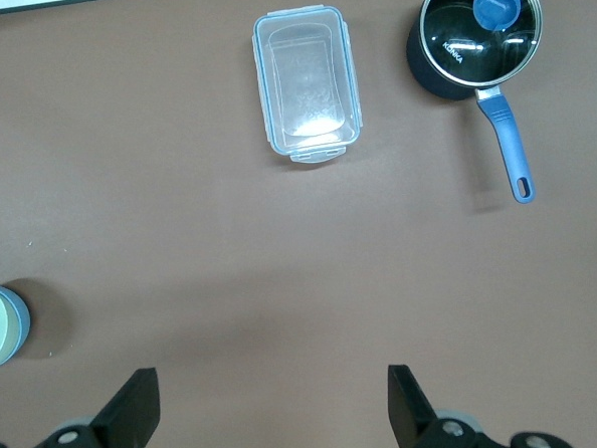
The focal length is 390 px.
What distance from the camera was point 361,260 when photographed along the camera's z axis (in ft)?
2.10

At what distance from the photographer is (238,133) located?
0.63 meters

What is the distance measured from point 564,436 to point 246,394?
21.44 inches

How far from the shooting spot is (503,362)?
25.34 inches

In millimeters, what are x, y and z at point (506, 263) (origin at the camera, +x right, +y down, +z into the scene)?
(344, 66, 638)

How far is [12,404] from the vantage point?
2.117 ft

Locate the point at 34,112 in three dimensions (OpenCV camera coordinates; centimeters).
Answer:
(-42.8, -18.2, 63.0)

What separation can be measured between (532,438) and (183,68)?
65.9 centimetres

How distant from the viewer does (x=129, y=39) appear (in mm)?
626

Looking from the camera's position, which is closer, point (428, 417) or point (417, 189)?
point (428, 417)

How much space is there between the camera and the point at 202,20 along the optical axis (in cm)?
62.5

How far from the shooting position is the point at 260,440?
647 mm

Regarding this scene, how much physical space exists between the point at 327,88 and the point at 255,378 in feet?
1.56

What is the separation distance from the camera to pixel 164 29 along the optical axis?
625 mm

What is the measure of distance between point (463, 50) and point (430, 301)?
1.283 feet

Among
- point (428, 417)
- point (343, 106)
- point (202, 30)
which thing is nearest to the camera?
point (428, 417)

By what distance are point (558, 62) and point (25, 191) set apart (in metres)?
0.89

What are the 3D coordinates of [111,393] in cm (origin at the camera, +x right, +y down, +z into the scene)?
(-31.5, 28.4, 64.3)

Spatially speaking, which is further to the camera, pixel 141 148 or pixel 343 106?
pixel 141 148

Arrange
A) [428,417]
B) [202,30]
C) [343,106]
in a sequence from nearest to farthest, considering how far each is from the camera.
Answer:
[428,417] < [343,106] < [202,30]

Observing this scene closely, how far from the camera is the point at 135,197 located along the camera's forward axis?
63.5 cm

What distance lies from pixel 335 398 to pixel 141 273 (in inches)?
15.12
